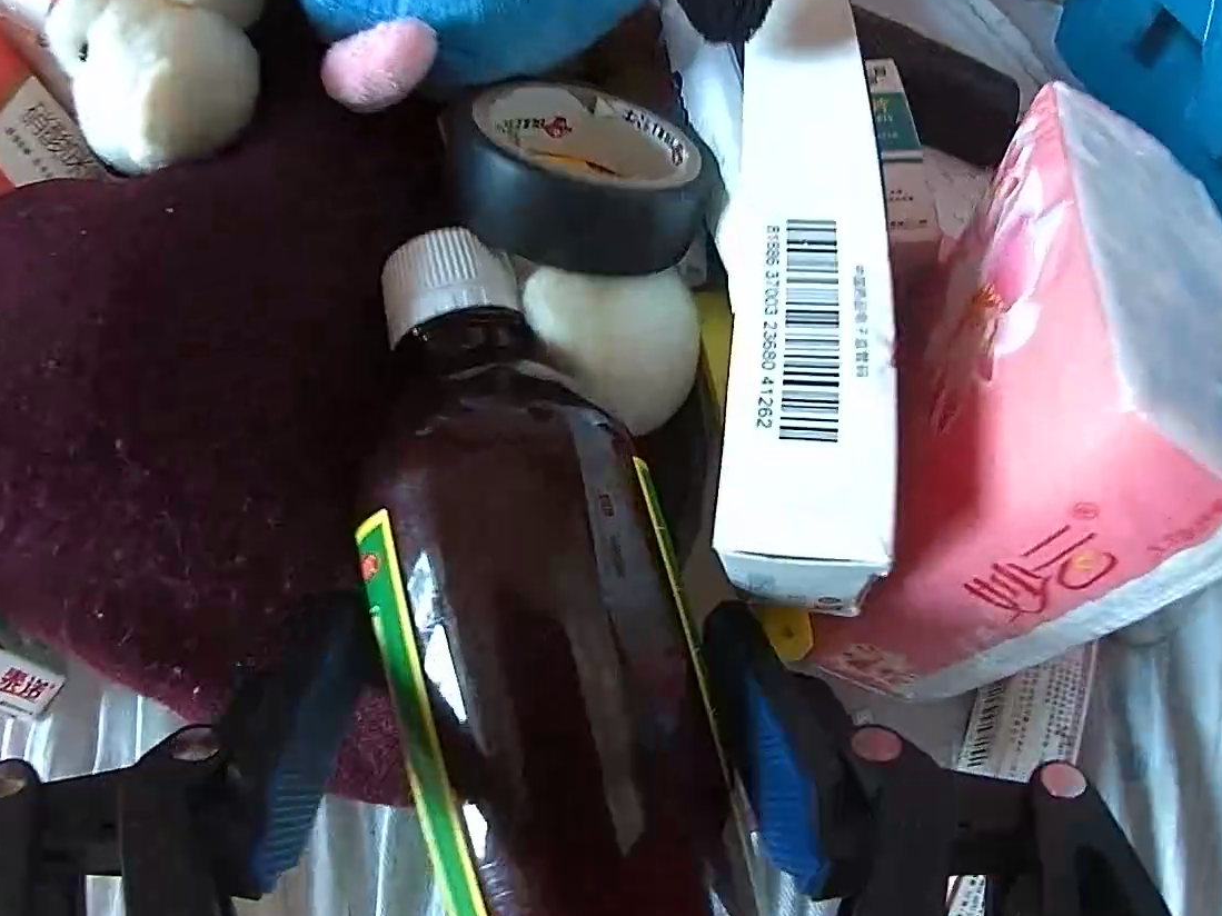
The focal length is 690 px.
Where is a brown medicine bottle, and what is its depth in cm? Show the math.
Location: (516, 558)
Edges: (394, 697), (686, 623)
Size in pixels = √((686 - 394)² + (697 - 623)²) = 301 px
Actual size ≈ 4.6 cm
Distance from the camera = focal length · actual size / size in pixels = 690 · 4.6 / 301 = 10.5 cm
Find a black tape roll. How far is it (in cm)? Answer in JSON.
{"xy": [572, 177], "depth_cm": 11.4}
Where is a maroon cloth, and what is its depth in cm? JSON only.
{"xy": [115, 408], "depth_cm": 10.2}
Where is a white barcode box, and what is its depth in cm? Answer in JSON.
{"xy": [806, 488], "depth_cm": 8.7}
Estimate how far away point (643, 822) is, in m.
0.083
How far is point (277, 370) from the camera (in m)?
0.118
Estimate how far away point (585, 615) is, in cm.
9.4
